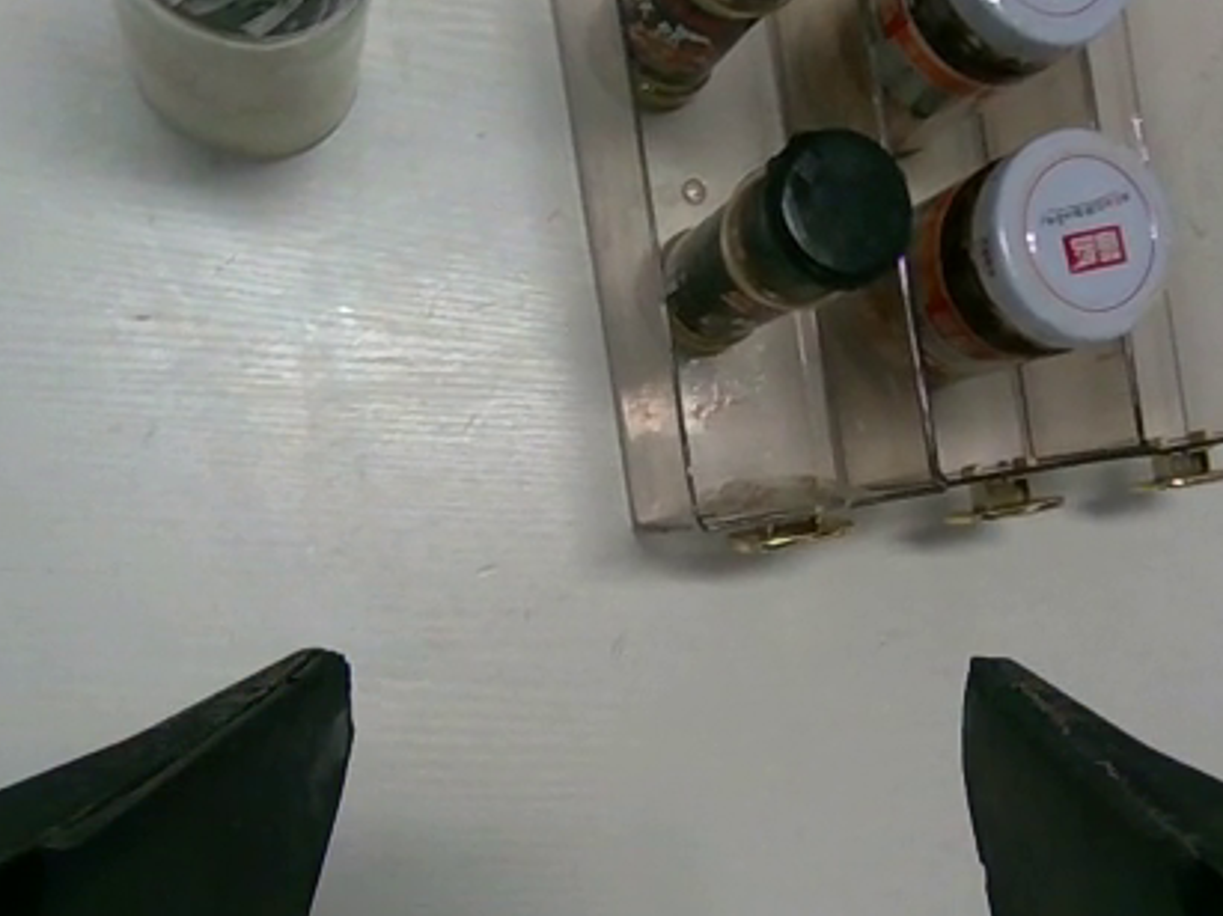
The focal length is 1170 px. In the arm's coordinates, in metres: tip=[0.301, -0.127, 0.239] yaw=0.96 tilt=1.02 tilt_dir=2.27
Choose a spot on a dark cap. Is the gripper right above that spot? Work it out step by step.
Dark cap: at (837, 197)
Going straight down, the gripper lands at: (397, 657)
Gap right in the image ≈ 0.088 m
Gap up in the image ≈ 0.115 m
Image right, in the arm's axes = (cos(yaw), sin(yaw)) = (cos(0.96), sin(0.96)) = (0.574, 0.819)
Image up, in the arm's axes = (-sin(yaw), cos(yaw)) = (-0.819, 0.574)
Move = gap right × image right + gap up × image up = 0.088 × (0.574, 0.819) + 0.115 × (-0.819, 0.574) = (-0.044, 0.138) m
Target = tip + move = (0.301, -0.127) + (-0.044, 0.138) = (0.257, 0.011) m
Length of the move = √((-0.044)² + 0.138²) = 0.145 m
Lined up (within 0.02 m)? 0.145 ≥ 0.02, so no
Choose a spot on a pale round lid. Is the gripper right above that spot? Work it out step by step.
Pale round lid: at (1075, 218)
Going straight down, the gripper lands at: (397, 657)
Gap right in the image ≈ 0.168 m
Gap up in the image ≈ 0.124 m
Image right, in the arm's axes = (cos(yaw), sin(yaw)) = (cos(0.96), sin(0.96)) = (0.574, 0.819)
Image up, in the arm's axes = (-sin(yaw), cos(yaw)) = (-0.819, 0.574)
Move = gap right × image right + gap up × image up = 0.168 × (0.574, 0.819) + 0.124 × (-0.819, 0.574) = (-0.005, 0.209) m
Target = tip + move = (0.301, -0.127) + (-0.005, 0.209) = (0.296, 0.082) m
Length of the move = √((-0.005)² + 0.209²) = 0.209 m
Lined up (within 0.02 m)? 0.209 ≥ 0.02, so no
